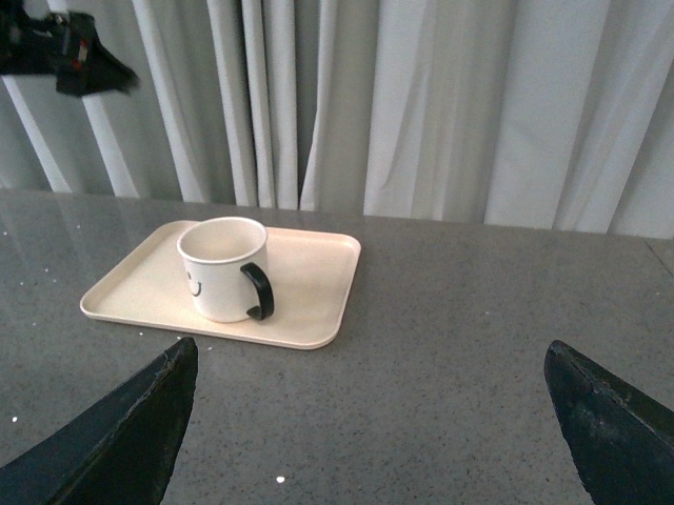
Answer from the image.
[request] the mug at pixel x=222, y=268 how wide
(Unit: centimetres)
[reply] approximately 8.3 centimetres
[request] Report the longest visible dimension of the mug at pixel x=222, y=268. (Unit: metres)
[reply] approximately 0.122 metres
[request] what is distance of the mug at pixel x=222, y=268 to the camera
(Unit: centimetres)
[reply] approximately 42.1 centimetres
